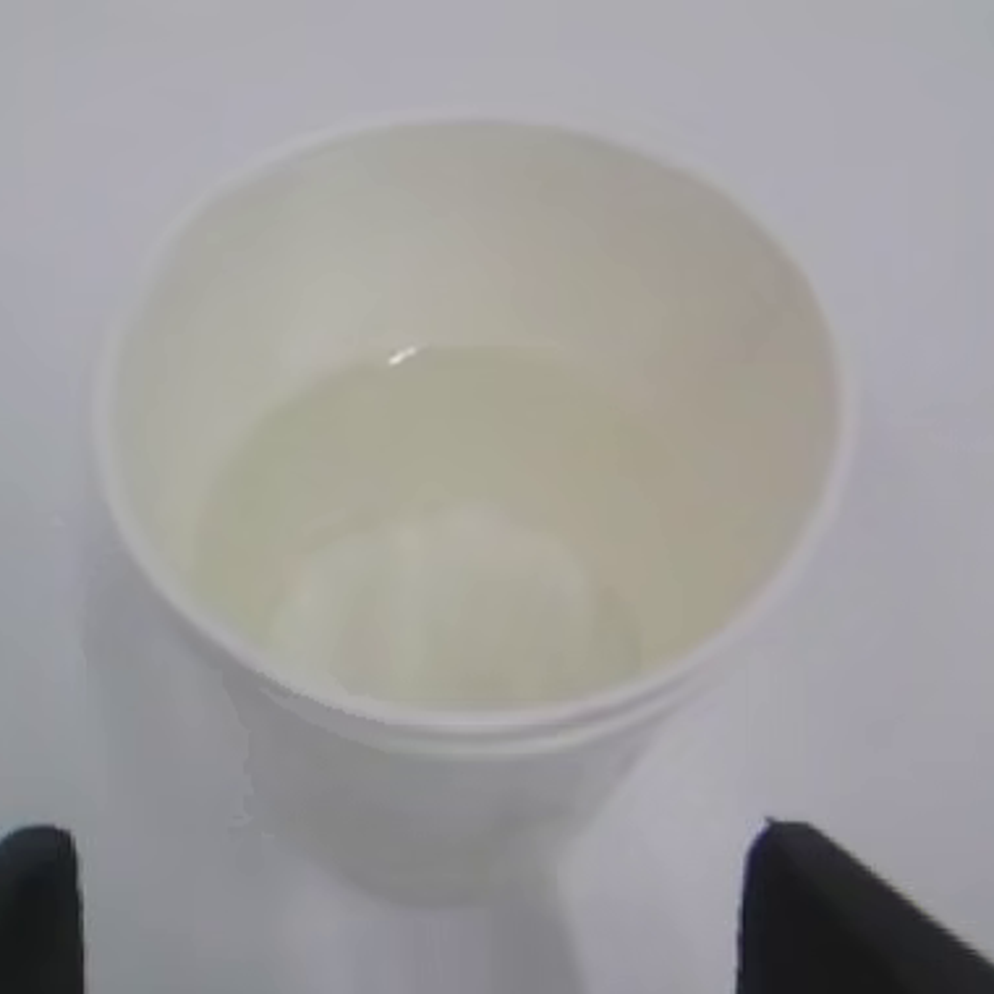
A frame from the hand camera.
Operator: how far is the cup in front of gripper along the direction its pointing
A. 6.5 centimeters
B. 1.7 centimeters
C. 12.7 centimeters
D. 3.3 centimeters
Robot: A.
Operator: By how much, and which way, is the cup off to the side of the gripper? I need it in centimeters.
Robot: 0.6 centimeters right.
